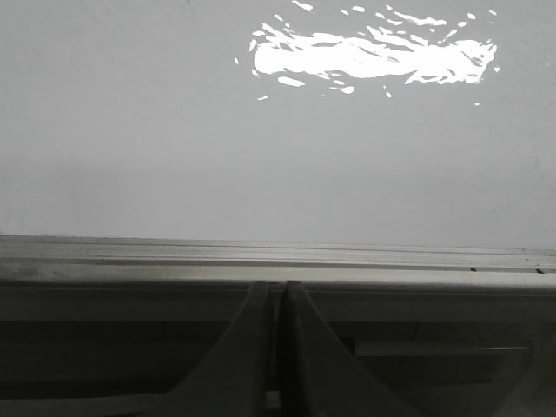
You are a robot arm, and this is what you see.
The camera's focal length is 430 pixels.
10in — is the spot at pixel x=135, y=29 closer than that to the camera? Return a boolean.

true

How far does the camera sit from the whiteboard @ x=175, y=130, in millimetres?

about 190mm

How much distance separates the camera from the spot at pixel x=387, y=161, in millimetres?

about 200mm

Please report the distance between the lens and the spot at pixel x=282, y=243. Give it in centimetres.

about 19.1cm

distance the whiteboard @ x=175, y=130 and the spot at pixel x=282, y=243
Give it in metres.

about 0.069m

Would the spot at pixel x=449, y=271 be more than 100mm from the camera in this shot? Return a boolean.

true

